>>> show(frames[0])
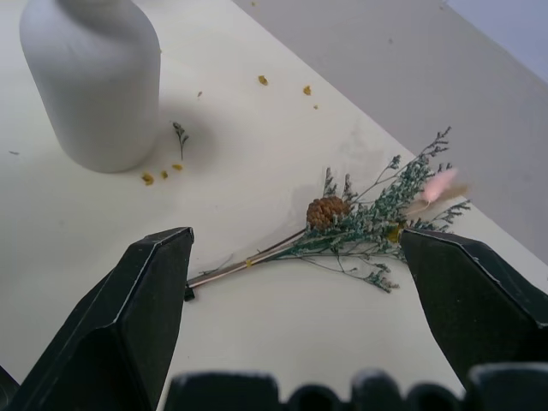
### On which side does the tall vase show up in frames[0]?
Left

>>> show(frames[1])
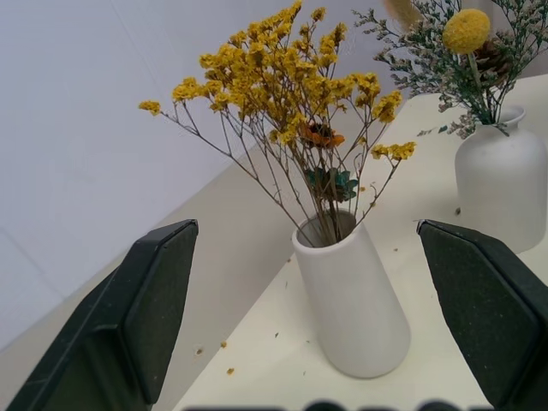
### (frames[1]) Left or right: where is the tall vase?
Right

